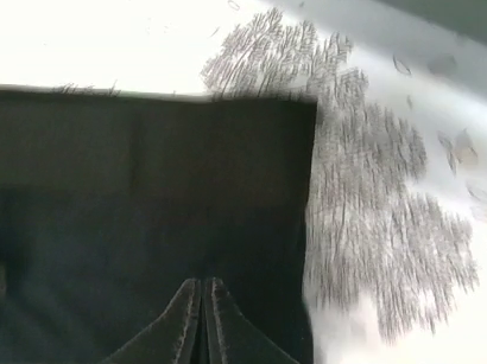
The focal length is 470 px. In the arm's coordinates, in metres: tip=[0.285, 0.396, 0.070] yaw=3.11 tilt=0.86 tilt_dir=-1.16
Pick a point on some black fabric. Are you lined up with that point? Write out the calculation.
Black fabric: at (124, 198)
Where the gripper would land, going straight down: (252, 267)
Gap right in the picture ≈ -0.057 m
Gap up in the picture ≈ 0.027 m
Picture right, in the arm's axes = (cos(yaw), sin(yaw)) = (cos(3.11), sin(3.11)) = (-1.000, 0.032)
Picture up, in the arm's axes = (-sin(yaw), cos(yaw)) = (-0.032, -1.000)
Move = gap right × picture right + gap up × picture up = -0.057 × (-1.000, 0.032) + 0.027 × (-0.032, -1.000) = (0.056, -0.029) m
New position = tip + move = (0.285, 0.396) + (0.056, -0.029) = (0.341, 0.367) m
Distance to move = √(0.056² + (-0.029)²) = 0.063 m
Lined up (within 0.02 m)? 0.063 ≥ 0.02, so no
